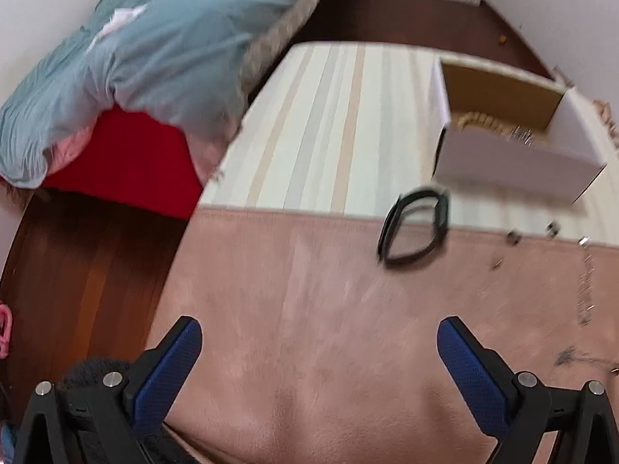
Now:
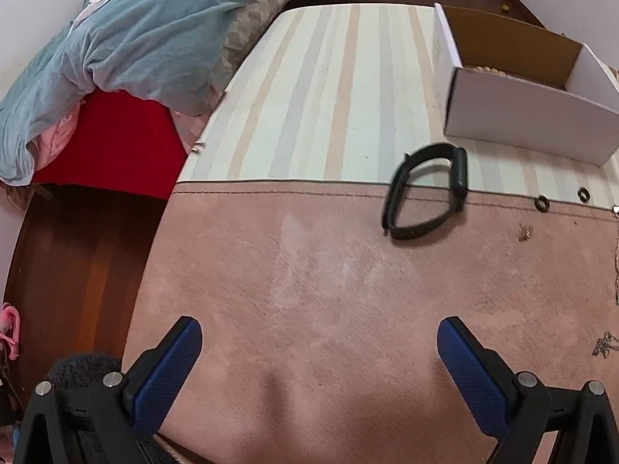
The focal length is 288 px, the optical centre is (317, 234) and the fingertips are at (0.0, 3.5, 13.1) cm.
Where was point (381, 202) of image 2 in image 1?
[377, 234]
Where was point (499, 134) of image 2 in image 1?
[480, 177]
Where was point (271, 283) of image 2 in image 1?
[284, 298]
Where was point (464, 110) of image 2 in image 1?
[450, 159]
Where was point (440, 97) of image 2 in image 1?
[431, 144]
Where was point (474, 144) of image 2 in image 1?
[457, 186]
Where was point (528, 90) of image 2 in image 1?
[506, 145]
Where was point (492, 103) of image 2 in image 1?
[474, 154]
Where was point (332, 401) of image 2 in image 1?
[334, 397]
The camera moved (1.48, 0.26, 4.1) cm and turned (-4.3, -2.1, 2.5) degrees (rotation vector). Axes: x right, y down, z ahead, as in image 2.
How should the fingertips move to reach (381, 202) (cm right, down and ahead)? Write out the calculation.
Same point in image 1: (377, 234)
Lens distortion: small
Without the rotation = (377, 234) rotated by (4.3, 2.1, -2.5) degrees = (388, 209)
Shift in x = 388 − 381 = 7 px, too small to triangulate
Depth by eye ≈ 19.9 cm
Right of the camera = (x − centre x) × depth ÷ focal length = (381 − 317) × 19.9 ÷ 288 = 4.4 cm
Down from the camera = (y − centre y) × depth ÷ focal length = (202 − 234) × 19.9 ÷ 288 = -2.2 cm
From the fingertips = (right, down, depth) − fingertips = (4.4, -2.2, 19.9) − (0.0, 3.5, 13.1) = (4.4, -5.7, 6.8) cm
Is that point where the fingertips would close? no
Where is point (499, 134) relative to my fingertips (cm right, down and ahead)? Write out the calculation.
Same point in image 1: (480, 177)
Lens distortion: too large to triangulate
Depth by eye ≈ 18.9 cm
Right of the camera ≈ 14.7 cm
Down from the camera ≈ -8.1 cm
From the fingertips = (right, down, depth) − fingertips = (14.7, -8.1, 18.9) − (0.0, 3.5, 13.1) = (14.7, -11.6, 5.8) cm
Is that point where the fingertips would close? no
